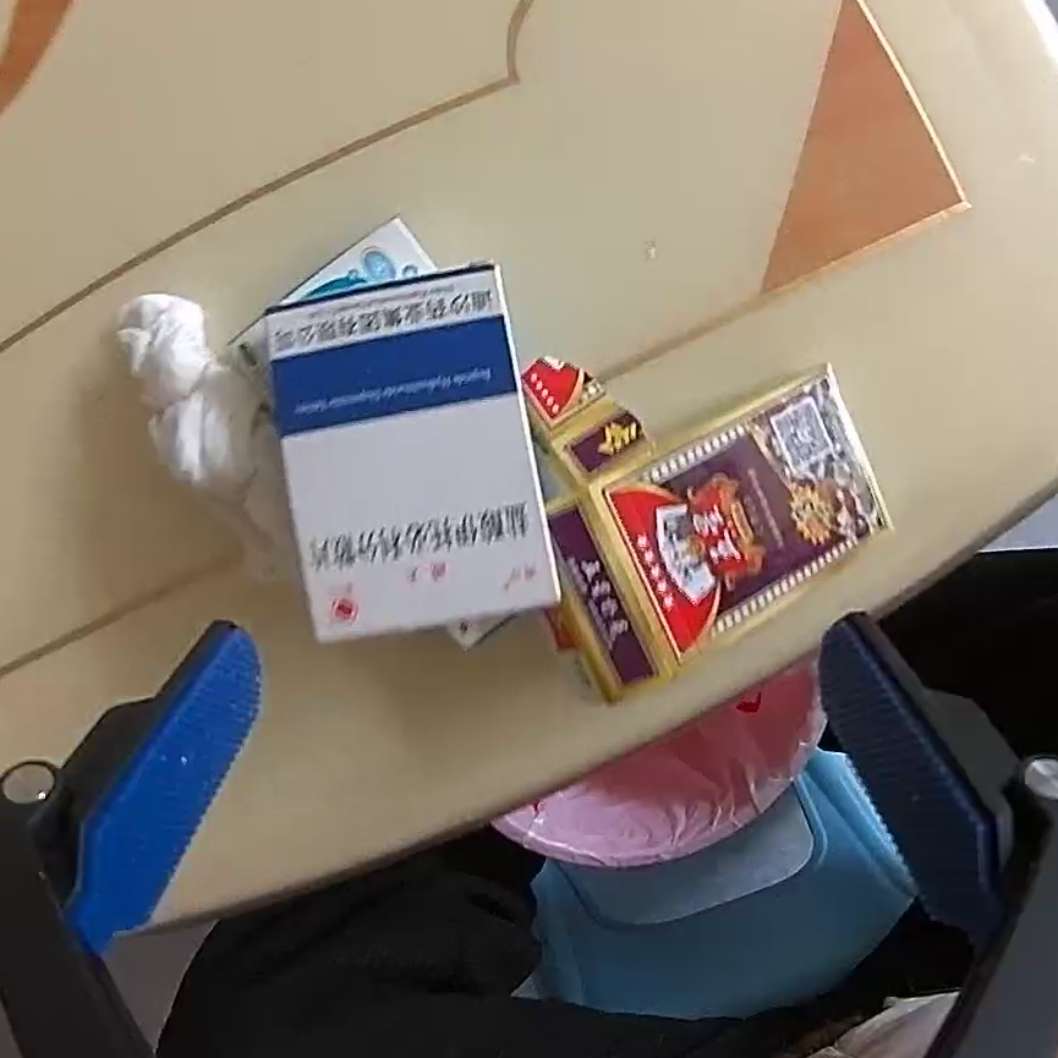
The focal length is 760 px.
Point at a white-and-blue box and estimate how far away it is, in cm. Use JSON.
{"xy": [399, 409], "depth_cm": 17.7}
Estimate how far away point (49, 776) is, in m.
0.07
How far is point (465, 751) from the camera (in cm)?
23.0
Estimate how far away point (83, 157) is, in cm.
21.2
